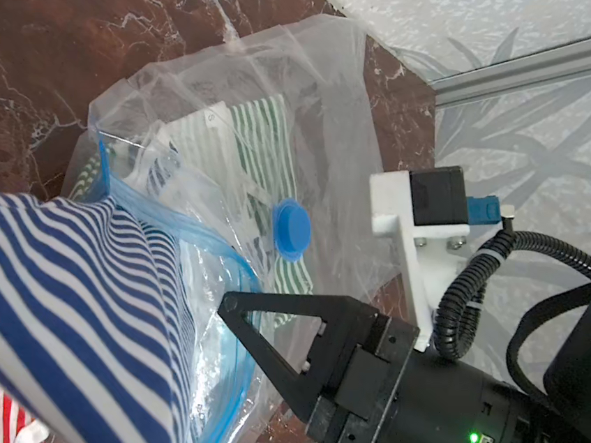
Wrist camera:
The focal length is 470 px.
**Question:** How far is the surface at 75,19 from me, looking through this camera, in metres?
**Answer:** Maybe 0.286 metres.

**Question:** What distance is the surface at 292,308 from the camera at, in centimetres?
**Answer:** Estimated at 28.7 centimetres.

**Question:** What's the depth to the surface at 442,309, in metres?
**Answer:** The camera is 0.258 metres from the surface at 442,309.

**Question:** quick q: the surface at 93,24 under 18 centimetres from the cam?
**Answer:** No

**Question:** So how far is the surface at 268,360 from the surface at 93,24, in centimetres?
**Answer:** About 23.6 centimetres, straight-line.

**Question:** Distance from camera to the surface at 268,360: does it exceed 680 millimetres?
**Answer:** No

